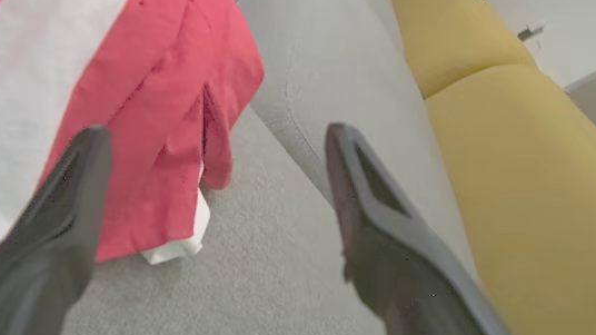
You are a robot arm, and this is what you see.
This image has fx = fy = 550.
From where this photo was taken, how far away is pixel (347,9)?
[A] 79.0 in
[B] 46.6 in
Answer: B
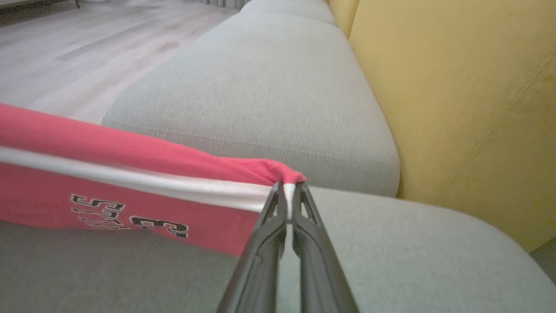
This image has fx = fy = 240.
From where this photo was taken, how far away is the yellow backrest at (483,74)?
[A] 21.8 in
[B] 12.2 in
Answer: B
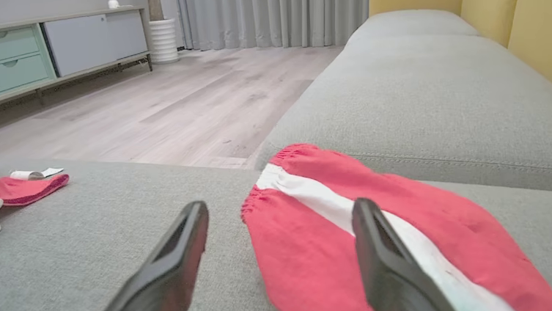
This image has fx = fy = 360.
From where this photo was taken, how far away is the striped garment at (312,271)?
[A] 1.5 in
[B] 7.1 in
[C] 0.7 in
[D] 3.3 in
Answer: B
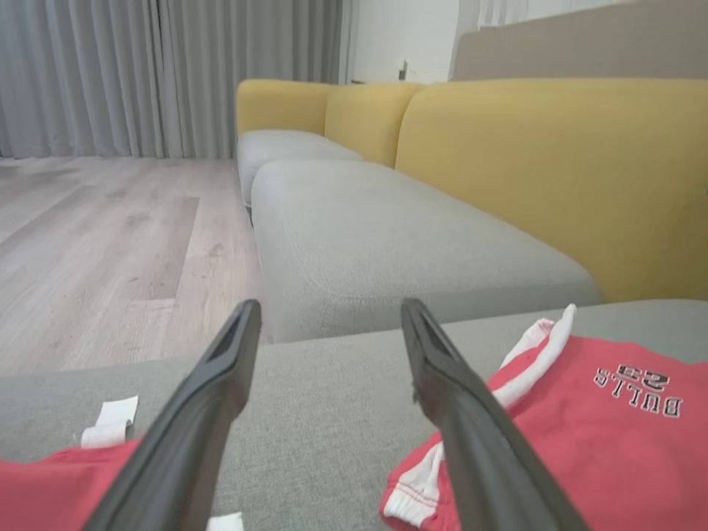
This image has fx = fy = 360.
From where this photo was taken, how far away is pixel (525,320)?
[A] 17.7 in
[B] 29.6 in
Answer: A
